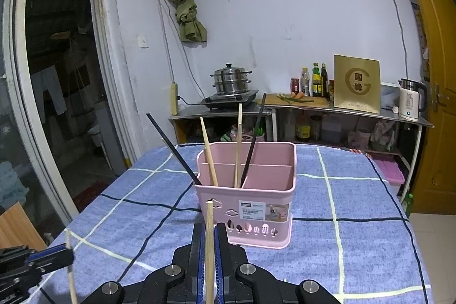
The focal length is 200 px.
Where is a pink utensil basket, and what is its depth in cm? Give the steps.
Position in the image: (255, 212)
Endpoints: (196, 192), (293, 195)
Apparent size = sqrt((293 - 196)^2 + (195 - 192)^2) = 97 px
Real size: about 13.7 cm
Distance = focal length * real size / apparent size = 200 * 13.7 / 97 = 28.2 cm
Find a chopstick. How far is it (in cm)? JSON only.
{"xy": [247, 162], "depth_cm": 29.7}
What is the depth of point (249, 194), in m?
0.27
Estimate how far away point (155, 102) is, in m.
1.30
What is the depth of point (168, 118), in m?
1.44
